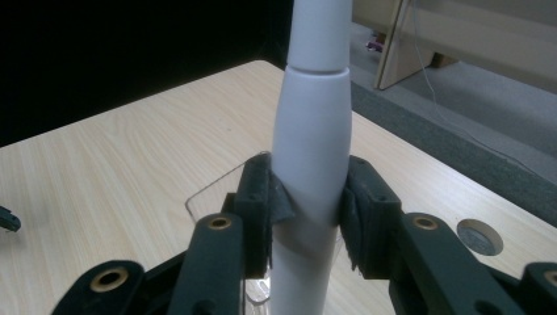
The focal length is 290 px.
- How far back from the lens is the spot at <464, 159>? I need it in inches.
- About 53.2 in from the camera.
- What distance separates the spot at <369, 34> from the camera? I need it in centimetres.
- The spot at <369, 34> sits about 213.4 cm away.
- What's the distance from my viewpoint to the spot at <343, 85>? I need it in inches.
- 3.0 in or so.
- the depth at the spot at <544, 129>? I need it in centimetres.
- It's 150.0 cm away.
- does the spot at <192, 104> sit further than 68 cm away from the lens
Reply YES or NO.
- NO.
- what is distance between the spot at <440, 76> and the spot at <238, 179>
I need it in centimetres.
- ~203.2 cm
